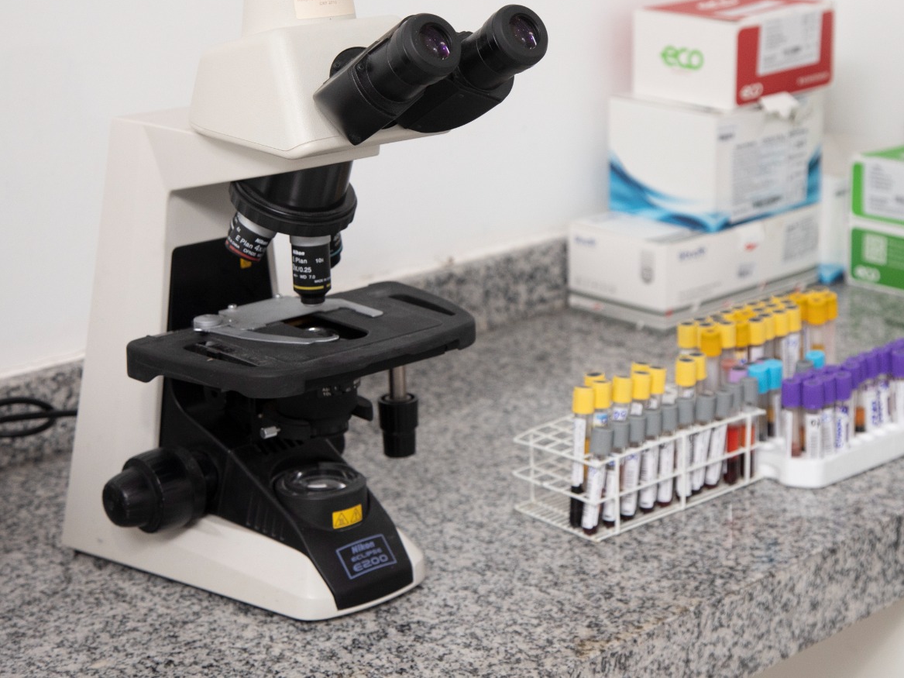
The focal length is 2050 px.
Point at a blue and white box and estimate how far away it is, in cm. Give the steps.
Location: (714, 159)
Endpoints: (613, 163), (821, 153)
Apparent span = √((821 − 613)² + (163 − 153)²) = 208 px
True span ≈ 18.1 cm
Distance = focal length × true span / apparent span = 2050 × 18.1 / 208 = 178.4 cm
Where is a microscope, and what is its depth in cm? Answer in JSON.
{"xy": [216, 310], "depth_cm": 136.6}
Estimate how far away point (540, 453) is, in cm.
153.3
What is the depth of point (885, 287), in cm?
186.9
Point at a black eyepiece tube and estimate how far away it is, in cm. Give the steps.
Location: (388, 75)
Endpoints: (328, 120), (452, 27)
Apparent span = √((452 − 328)² + (120 − 27)²) = 155 px
True span ≈ 9.1 cm
Distance = focal length × true span / apparent span = 2050 × 9.1 / 155 = 120.4 cm
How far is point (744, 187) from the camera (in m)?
1.78
